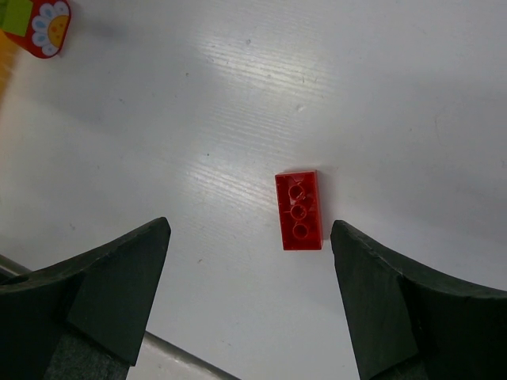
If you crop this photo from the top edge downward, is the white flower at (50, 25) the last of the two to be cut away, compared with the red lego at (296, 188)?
no
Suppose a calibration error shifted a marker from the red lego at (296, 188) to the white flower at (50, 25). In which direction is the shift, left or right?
left
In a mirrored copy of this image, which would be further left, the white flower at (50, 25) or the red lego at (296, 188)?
the red lego
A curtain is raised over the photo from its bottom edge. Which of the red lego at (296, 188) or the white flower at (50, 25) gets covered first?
the red lego
